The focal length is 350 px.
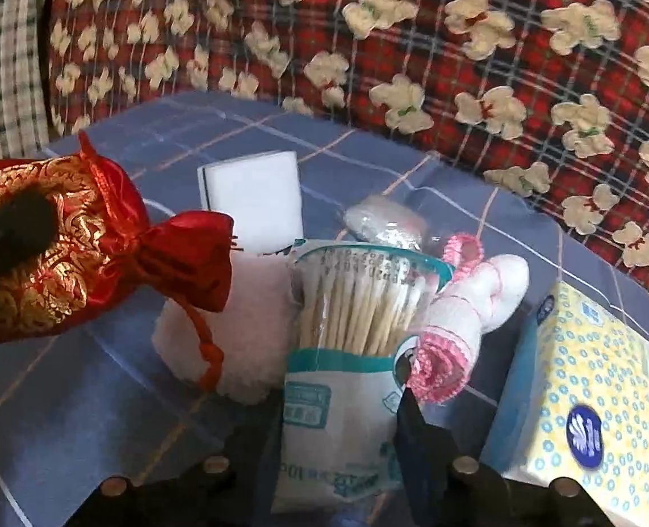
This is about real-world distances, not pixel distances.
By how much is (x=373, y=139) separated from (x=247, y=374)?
0.336m

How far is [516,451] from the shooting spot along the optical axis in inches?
3.87

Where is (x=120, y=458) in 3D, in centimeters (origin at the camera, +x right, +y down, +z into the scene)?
(-8.6, 7.7, 11.0)

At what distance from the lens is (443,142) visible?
365mm

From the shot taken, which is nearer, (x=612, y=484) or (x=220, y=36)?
(x=612, y=484)

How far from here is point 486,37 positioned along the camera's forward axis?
264 millimetres

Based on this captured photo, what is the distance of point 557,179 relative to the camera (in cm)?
31.9

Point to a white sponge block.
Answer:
(254, 201)

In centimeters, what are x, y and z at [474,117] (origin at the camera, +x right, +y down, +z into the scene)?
(15.7, -16.2, 32.7)

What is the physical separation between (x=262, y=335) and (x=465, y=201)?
268mm

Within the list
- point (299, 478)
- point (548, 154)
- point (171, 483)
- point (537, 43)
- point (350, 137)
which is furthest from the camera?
point (350, 137)

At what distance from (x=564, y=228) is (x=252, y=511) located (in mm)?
435

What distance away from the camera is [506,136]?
32.3 cm

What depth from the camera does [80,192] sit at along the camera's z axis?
0.315 ft

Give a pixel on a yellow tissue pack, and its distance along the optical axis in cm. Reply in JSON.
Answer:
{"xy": [589, 399], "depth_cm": 10.8}

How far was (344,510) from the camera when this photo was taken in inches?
4.47

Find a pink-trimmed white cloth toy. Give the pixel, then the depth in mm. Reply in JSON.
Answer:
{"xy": [470, 308], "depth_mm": 152}

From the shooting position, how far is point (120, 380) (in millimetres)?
136

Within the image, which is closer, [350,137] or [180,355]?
[180,355]

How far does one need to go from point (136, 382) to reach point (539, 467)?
0.559 ft
